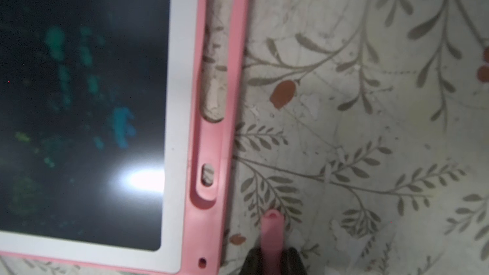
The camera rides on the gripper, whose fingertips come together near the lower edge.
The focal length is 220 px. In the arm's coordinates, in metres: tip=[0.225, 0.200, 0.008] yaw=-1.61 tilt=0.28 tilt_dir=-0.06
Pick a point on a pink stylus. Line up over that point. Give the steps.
Pink stylus: at (271, 231)
Where the gripper would land: (276, 261)
Gap right in the image ~ -0.002 m
Gap up in the image ~ 0.015 m
Image right, in the arm's axes = (cos(yaw), sin(yaw)) = (cos(-1.61), sin(-1.61)) = (-0.039, -0.999)
Image up, in the arm's axes = (-sin(yaw), cos(yaw)) = (0.999, -0.039)
Move = gap right * image right + gap up * image up = -0.002 * (-0.039, -0.999) + 0.015 * (0.999, -0.039) = (0.015, 0.001) m
New position = tip + move = (0.225, 0.200) + (0.015, 0.001) = (0.240, 0.201) m
Distance to move = sqrt(0.015**2 + 0.001**2) = 0.015 m
Already lined up (within 0.02 m)? 0.015 < 0.02, so yes
